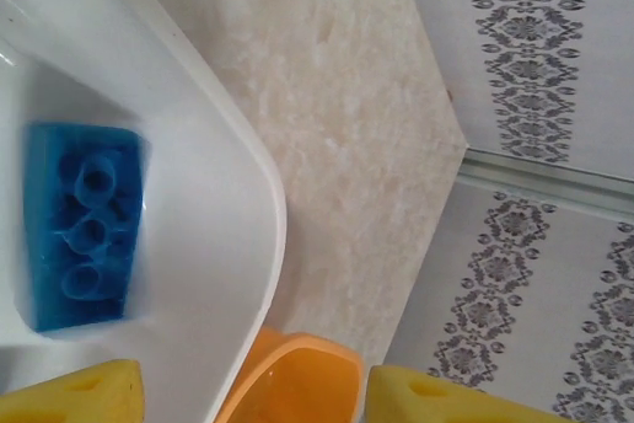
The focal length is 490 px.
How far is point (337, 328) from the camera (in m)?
0.42
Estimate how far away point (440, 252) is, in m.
0.63
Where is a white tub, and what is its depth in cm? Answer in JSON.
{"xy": [236, 156], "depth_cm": 15.0}
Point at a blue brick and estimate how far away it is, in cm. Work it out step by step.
Position in the image: (81, 229)
Endpoints: (82, 124), (82, 325)
Size in the image = 325 - 124 = 201 px
Real size ≈ 6.8 cm
Distance = focal length * real size / size in the image = 490 * 6.8 / 201 = 16.6 cm
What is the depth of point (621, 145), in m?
0.45
